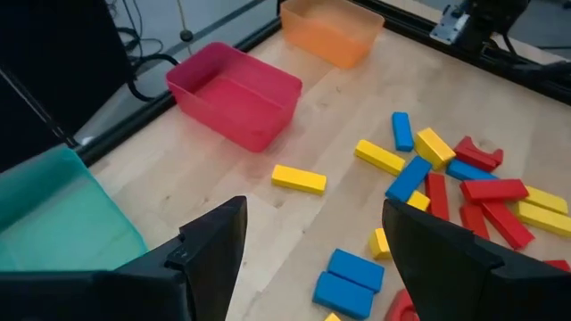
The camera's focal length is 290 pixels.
> For the small yellow rectangular block at 290,177, what's the left/right correction for the gripper (cm)?
0.7 cm to the left.
> For the teal bin at 68,232, what's the left/right correction for the gripper (cm)?
28.1 cm to the left.
> For the red bin at 233,92, what's the left/right correction for the gripper (cm)?
10.8 cm to the left.
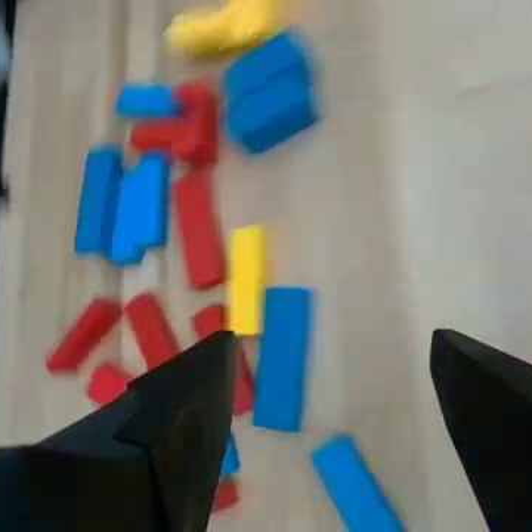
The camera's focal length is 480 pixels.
> For the red bar at 101,315, what's the left/right correction for the gripper (cm)?
16.3 cm to the left.
> For the yellow block at 249,237, what's the left/right correction for the gripper (cm)?
4.1 cm to the left.
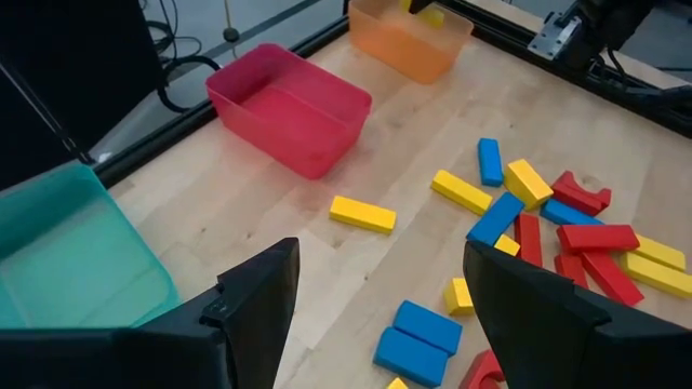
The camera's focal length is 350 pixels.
> For the teal bin at 84,279, what's the left/right correction for the gripper (cm)?
27.3 cm to the left.
> For the small yellow rectangular block at 524,183, what's the left/right correction for the gripper (cm)?
21.3 cm to the right.
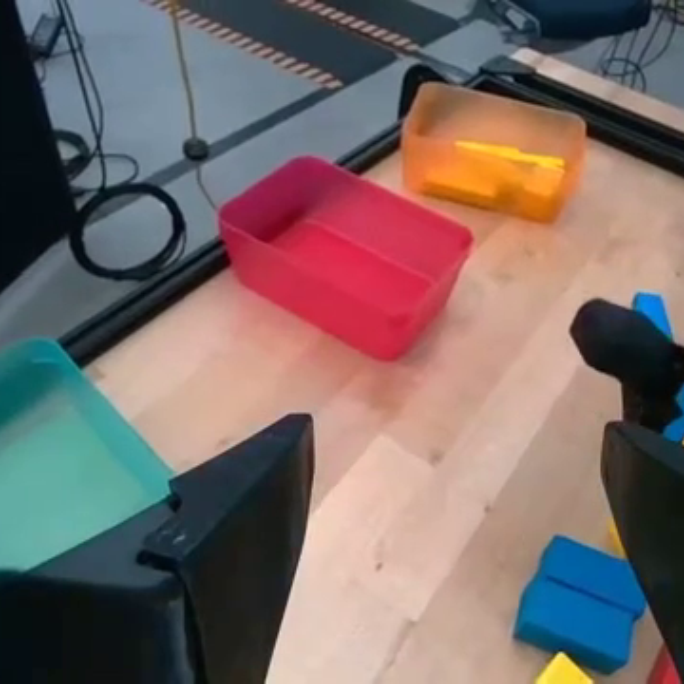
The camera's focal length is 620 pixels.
> For the teal bin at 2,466, what's the left/right correction for the gripper (cm)?
26.8 cm to the left.
